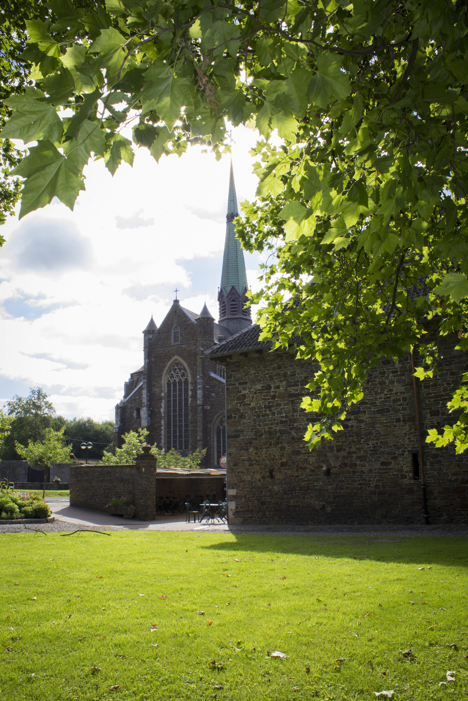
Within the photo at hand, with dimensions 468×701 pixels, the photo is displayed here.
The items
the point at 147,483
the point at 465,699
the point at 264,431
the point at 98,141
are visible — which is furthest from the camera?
the point at 147,483

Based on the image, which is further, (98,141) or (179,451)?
(179,451)

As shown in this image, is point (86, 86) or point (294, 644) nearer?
point (86, 86)

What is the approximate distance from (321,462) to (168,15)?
44.1ft

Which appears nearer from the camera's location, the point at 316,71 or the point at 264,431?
the point at 316,71

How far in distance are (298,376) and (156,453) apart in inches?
841

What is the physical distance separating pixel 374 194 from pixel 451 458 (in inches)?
447

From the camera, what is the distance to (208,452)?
38.3 meters

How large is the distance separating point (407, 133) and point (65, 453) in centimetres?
4363

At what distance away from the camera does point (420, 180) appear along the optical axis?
2.96m

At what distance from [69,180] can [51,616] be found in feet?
17.0

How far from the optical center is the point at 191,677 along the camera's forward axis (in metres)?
3.60

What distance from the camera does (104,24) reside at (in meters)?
1.77

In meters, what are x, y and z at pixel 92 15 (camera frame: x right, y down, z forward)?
(-0.54, -1.29, 1.75)

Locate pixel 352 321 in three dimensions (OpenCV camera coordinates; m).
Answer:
(1.31, -0.32, 5.01)

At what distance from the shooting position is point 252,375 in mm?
15891

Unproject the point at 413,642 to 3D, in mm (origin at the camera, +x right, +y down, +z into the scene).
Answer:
(1627, 2651, 4129)

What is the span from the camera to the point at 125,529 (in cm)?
1458

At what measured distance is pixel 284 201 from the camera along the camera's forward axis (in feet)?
23.2

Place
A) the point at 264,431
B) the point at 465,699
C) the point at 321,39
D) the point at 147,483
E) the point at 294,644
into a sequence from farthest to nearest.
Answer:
the point at 147,483
the point at 264,431
the point at 294,644
the point at 465,699
the point at 321,39

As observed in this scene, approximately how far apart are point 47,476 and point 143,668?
47845 mm

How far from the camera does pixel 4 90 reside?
704 centimetres

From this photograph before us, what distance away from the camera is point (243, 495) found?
50.7 feet
